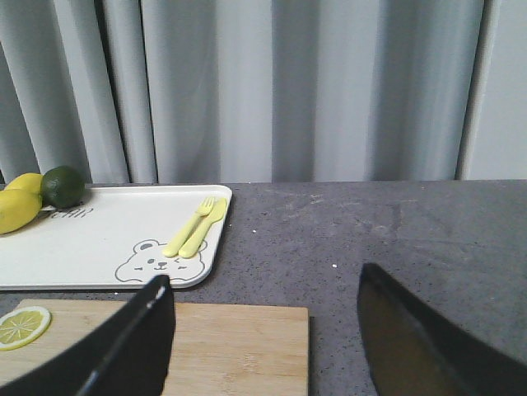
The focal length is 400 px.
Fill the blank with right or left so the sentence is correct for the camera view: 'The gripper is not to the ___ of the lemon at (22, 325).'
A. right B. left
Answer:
B
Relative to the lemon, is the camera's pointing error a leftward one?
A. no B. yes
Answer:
A
